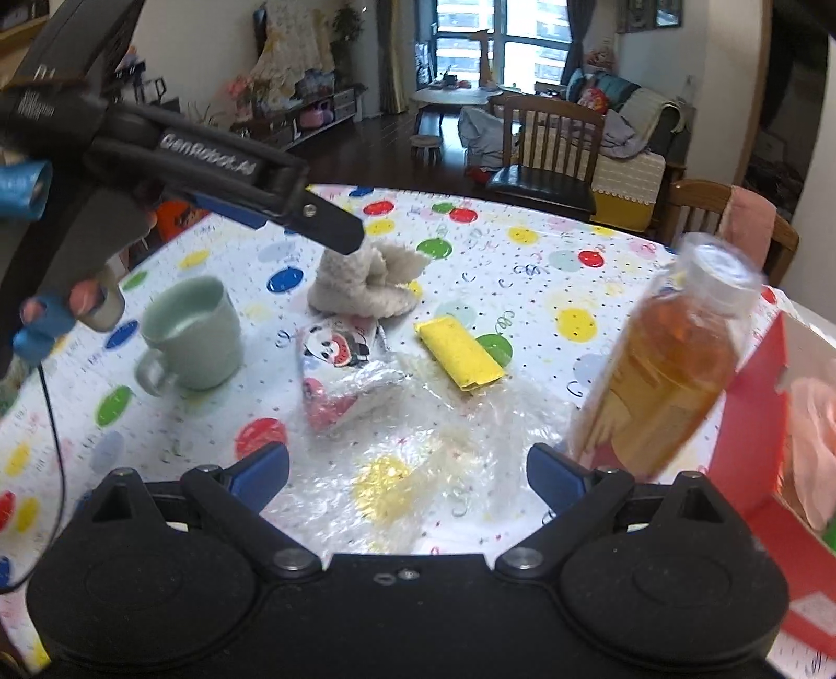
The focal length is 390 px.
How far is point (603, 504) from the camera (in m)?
0.072
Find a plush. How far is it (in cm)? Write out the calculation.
Position in the image: (366, 288)
Edge pixels: (359, 318), (377, 238)
Apparent size = √((377 - 359)² + (318 - 238)²) = 82 px
True size ≈ 6.7 cm
Depth = focal length × true size / apparent size = 390 × 6.7 / 82 = 31.9 cm
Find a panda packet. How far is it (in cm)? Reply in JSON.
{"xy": [339, 376], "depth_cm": 27.9}
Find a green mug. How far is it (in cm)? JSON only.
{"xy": [194, 334], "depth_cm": 26.5}
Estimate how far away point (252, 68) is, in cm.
245.1
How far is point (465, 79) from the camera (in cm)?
359.1
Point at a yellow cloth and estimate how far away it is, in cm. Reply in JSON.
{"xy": [459, 354], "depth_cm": 31.1}
